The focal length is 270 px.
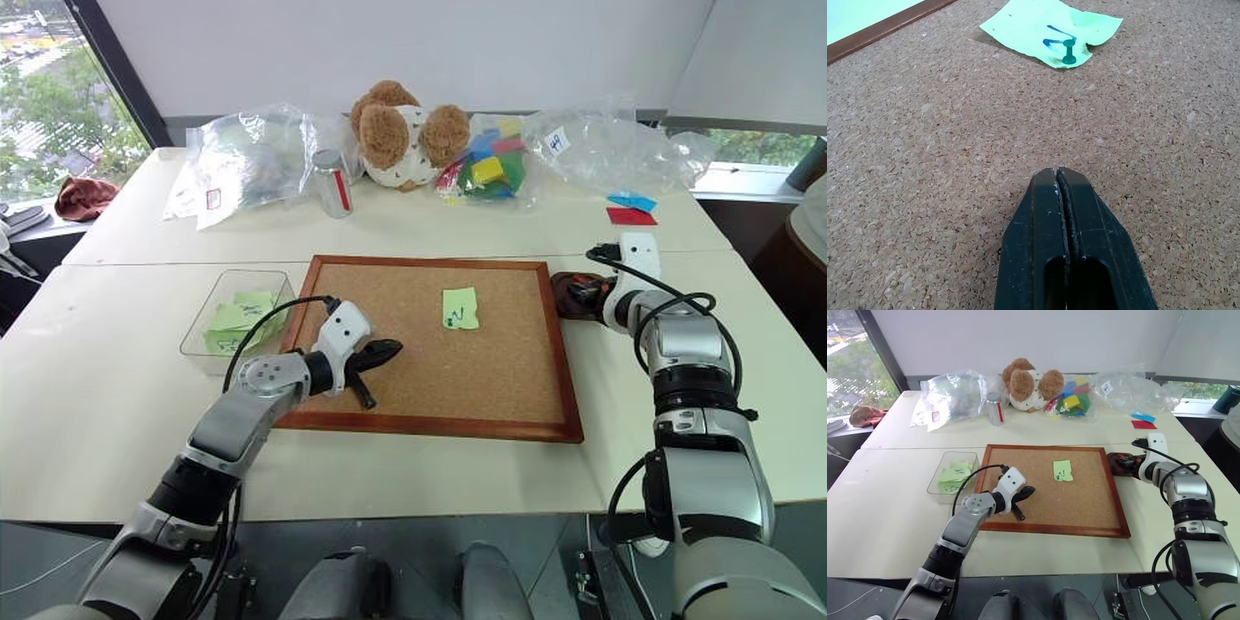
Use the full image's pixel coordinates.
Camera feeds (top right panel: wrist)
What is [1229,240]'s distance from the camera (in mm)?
90

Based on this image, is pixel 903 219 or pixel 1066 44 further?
pixel 1066 44

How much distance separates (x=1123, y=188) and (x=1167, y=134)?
37 millimetres

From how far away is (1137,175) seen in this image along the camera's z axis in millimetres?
108

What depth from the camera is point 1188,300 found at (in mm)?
80

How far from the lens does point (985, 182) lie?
10.8cm

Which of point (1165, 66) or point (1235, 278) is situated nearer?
point (1235, 278)

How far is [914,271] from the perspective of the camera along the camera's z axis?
0.291 ft

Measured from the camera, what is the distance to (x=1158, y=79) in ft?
0.47

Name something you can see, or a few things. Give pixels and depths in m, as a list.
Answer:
- pinned green note [1051, 25]: 0.176 m

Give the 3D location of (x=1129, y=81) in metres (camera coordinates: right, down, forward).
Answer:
(0.052, -0.039, 0.142)

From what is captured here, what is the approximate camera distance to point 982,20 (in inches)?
7.40

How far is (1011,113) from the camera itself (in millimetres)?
131

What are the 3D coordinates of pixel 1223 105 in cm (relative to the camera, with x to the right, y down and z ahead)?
(9.4, -2.5, 12.9)

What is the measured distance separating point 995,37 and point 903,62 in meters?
0.06

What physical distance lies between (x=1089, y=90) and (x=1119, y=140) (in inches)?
1.40

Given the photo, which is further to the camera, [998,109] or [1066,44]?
[1066,44]

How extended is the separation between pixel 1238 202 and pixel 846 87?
0.20 metres
